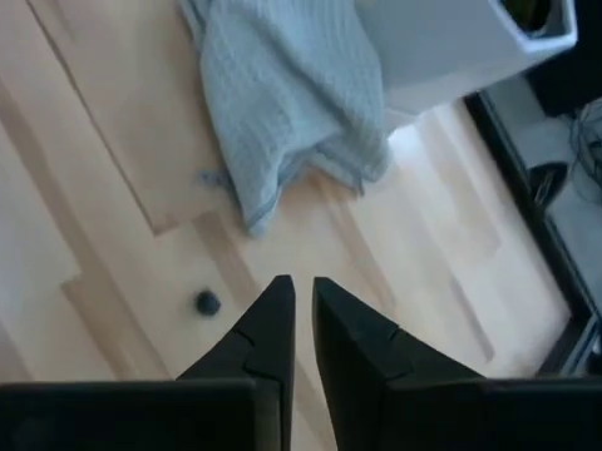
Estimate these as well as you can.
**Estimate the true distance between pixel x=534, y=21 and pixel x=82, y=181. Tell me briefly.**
About 11.4 inches apart.

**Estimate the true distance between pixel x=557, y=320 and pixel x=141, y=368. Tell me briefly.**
About 16.7 inches apart.

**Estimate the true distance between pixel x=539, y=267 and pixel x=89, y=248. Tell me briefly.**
About 17.2 inches apart.

